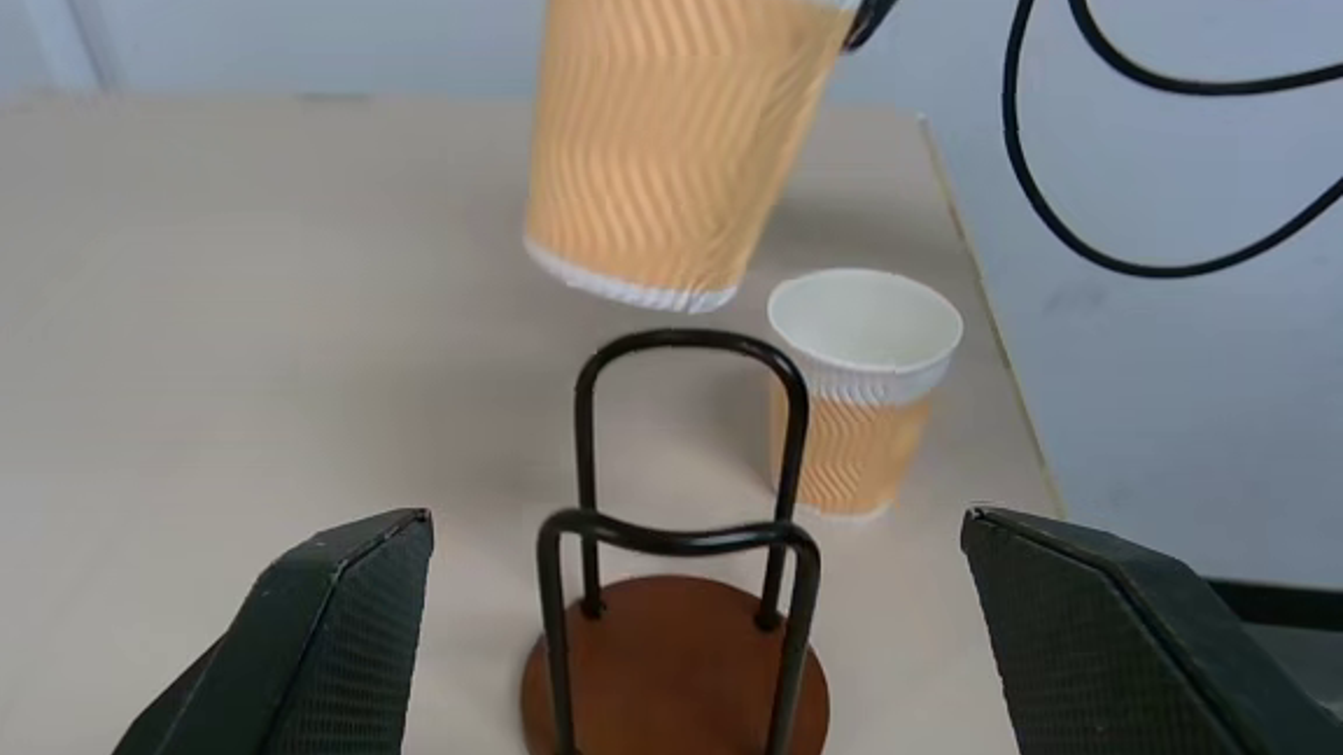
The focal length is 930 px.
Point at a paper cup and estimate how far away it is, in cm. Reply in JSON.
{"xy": [873, 336], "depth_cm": 36.8}
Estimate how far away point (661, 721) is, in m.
0.301
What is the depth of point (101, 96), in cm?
80.5
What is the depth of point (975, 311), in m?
0.487
